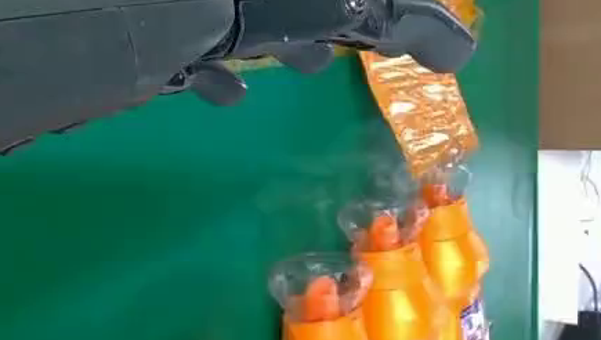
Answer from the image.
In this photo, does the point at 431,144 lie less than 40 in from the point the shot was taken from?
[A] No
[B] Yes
B
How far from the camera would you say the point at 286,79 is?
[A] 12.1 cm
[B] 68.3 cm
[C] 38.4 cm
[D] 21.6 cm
C
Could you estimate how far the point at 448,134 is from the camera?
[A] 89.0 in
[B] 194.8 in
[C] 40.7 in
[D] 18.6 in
D
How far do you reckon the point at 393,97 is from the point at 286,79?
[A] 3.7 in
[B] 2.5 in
A
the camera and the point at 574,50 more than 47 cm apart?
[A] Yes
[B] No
A
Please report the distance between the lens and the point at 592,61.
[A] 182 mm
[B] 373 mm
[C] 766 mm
C
